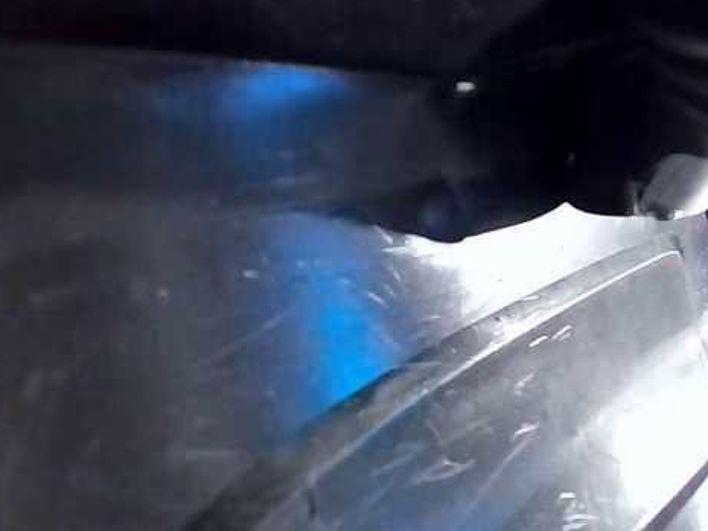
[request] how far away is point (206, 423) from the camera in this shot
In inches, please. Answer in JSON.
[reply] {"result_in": 2.2}
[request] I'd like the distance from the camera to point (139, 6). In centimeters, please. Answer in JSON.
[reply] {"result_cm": 5.5}
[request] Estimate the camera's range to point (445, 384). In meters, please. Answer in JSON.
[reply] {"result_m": 0.074}
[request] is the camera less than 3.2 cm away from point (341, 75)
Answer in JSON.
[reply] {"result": false}
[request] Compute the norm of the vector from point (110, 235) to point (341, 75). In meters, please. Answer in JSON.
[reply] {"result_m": 0.038}
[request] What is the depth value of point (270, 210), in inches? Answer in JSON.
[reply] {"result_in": 2.5}
